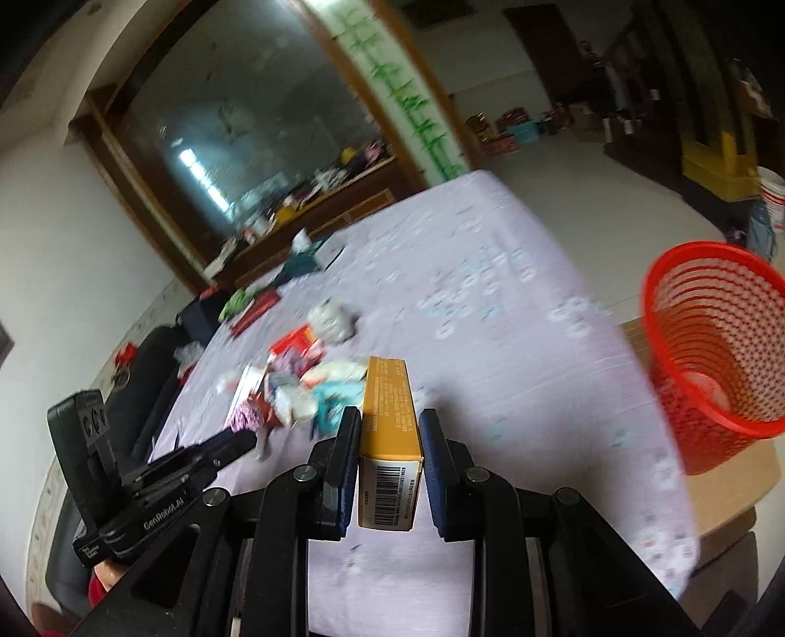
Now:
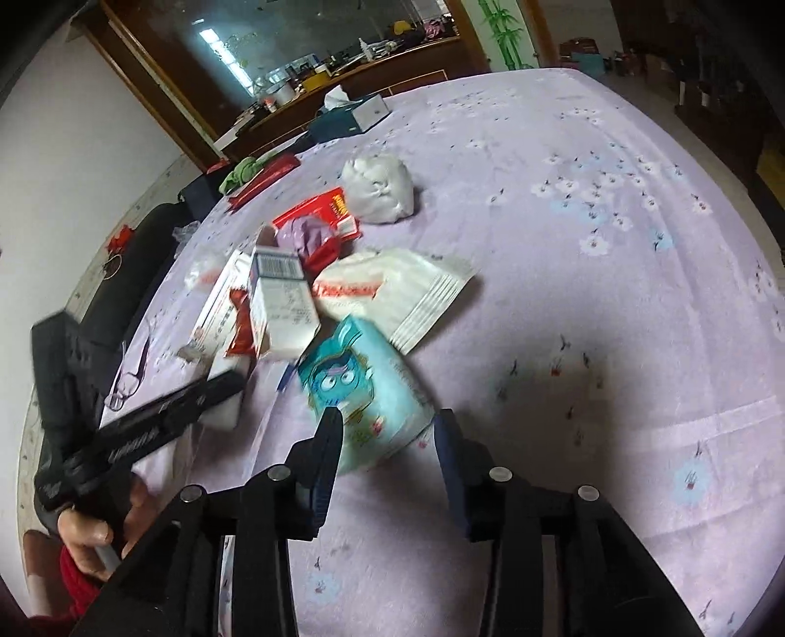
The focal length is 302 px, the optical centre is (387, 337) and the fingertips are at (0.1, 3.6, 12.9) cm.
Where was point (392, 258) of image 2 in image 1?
[333, 364]
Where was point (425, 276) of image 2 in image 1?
[347, 371]
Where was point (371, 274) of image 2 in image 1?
[324, 373]
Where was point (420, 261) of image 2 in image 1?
[345, 363]
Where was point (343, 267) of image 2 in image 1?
[313, 371]
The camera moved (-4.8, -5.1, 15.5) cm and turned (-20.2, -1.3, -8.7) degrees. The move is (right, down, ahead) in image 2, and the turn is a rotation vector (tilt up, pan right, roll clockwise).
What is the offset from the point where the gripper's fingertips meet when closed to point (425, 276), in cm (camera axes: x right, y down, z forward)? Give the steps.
In image 1: (347, 371)
Lens distortion: small
With the camera's turn undone = (347, 371) rotated by (20.2, 1.3, 8.7) degrees = (357, 257)
Parallax in x = 357 − 425 = -68 px
Pixels from centre = 357 − 387 = -30 px
Depth = (focal length × move right − pixels from centre × move ahead) ÷ parallax = (302 × (-4.8) − (-30) × 15.5) ÷ (-68) = (-1449.6 − (-465)) ÷ (-68) = -984.6 ÷ (-68) = 14.5 cm
Right of the camera = (x − centre x) × depth ÷ focal length = (425 − 387) × 14.5 ÷ 302 = 1.8 cm
Down from the camera = (y − centre y) × depth ÷ focal length = (276 − 337) × 14.5 ÷ 302 = -2.9 cm
From the fingertips = (right, down, depth) − fingertips = (1.8, -2.9, 14.5) − (0.1, 3.6, 12.9) = (1.7, -6.5, 1.6) cm
Between the fingers? no
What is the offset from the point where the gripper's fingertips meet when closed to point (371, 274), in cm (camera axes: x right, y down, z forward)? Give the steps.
In image 1: (324, 373)
Lens distortion: small
With the camera's turn undone = (324, 373) rotated by (20.2, 1.3, 8.7) degrees = (333, 256)
Parallax in x = 333 − 371 = -38 px
Pixels from centre = 333 − 387 = -54 px
Depth = (focal length × move right − pixels from centre × move ahead) ÷ parallax = (302 × (-4.8) − (-54) × 15.5) ÷ (-38) = (-1449.6 − (-837)) ÷ (-38) = -612.6 ÷ (-38) = 16.1 cm
Right of the camera = (x − centre x) × depth ÷ focal length = (371 − 387) × 16.1 ÷ 302 = -0.9 cm
Down from the camera = (y − centre y) × depth ÷ focal length = (274 − 337) × 16.1 ÷ 302 = -3.4 cm
From the fingertips = (right, down, depth) − fingertips = (-0.9, -3.4, 16.1) − (0.1, 3.6, 12.9) = (-1.0, -7.0, 3.2) cm
Between the fingers? no
